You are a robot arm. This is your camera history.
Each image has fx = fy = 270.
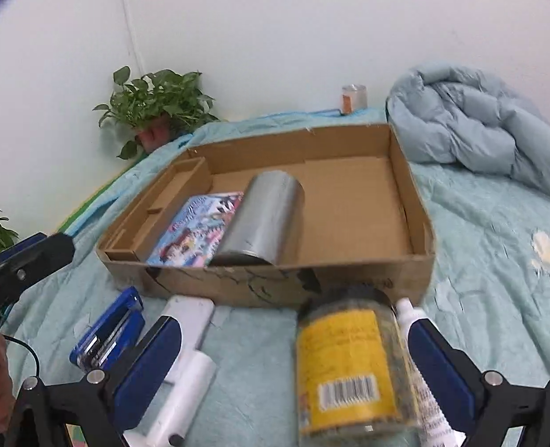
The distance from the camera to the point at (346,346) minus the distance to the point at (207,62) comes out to -0.78 m.
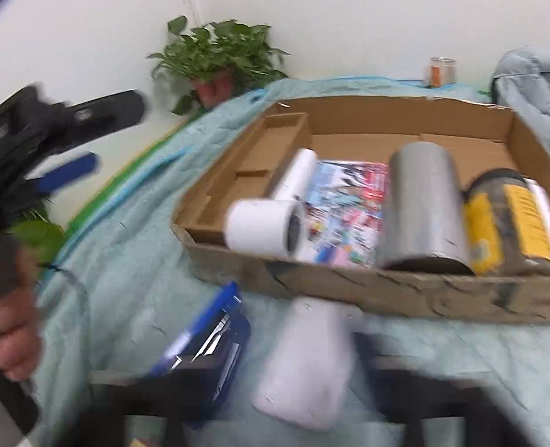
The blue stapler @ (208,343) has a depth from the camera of 0.21 m.
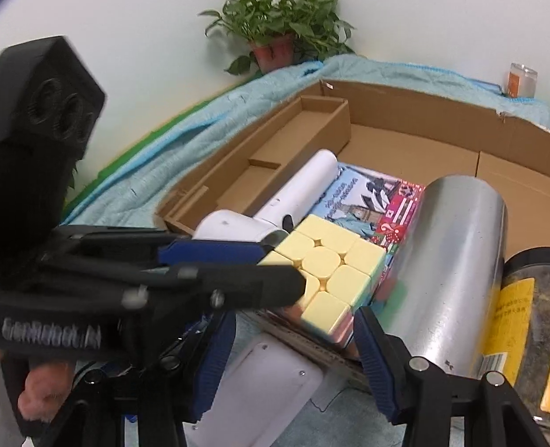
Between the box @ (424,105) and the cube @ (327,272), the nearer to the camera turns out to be the cube.
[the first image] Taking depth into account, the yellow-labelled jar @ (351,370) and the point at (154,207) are 0.44 m apart.
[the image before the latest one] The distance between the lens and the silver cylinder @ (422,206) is 0.19 m.
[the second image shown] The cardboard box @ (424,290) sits 0.18 m from the camera.
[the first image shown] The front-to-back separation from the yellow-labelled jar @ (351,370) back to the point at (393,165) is 0.31 m.
